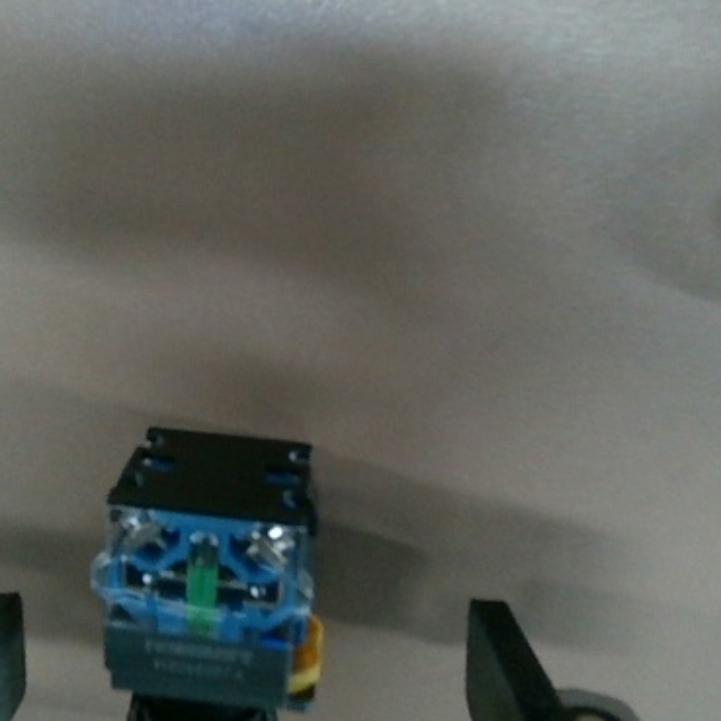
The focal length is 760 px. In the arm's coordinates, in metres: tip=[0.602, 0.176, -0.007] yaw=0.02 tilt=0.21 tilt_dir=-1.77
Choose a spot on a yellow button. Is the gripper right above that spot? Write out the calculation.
Yellow button: pixel (202, 604)
Going straight down, the gripper lands at: (252, 616)
Offset right in the picture ~ -0.004 m
Offset up in the picture ~ 0.027 m
Picture right, in the arm's axes = (cos(yaw), sin(yaw)) = (cos(0.02), sin(0.02)) = (1.000, 0.020)
Picture up, in the arm's axes = (-sin(yaw), cos(yaw)) = (-0.020, 1.000)
Move = offset right * picture right + offset up * picture up = -0.004 * (1.000, 0.020) + 0.027 * (-0.020, 1.000) = (-0.005, 0.027) m
New position = tip + move = (0.602, 0.176) + (-0.005, 0.027) = (0.597, 0.203) m
Distance to move = sqrt((-0.005)**2 + 0.027**2) = 0.027 m
Lined up (within 0.02 m)? 0.027 >= 0.02, so no
